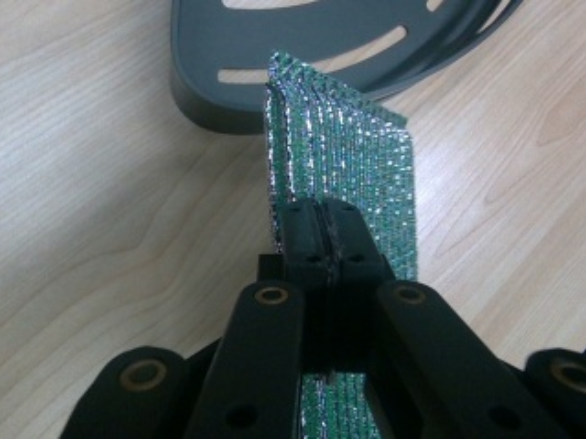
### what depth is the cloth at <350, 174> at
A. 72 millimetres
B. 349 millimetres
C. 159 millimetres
C. 159 millimetres

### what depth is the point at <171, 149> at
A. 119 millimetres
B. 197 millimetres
B. 197 millimetres

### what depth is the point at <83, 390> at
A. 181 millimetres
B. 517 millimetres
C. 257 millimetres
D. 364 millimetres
A. 181 millimetres

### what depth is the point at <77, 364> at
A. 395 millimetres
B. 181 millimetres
B. 181 millimetres

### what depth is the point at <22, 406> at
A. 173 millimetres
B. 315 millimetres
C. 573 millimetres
A. 173 millimetres

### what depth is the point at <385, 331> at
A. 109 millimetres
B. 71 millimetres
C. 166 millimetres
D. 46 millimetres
B. 71 millimetres

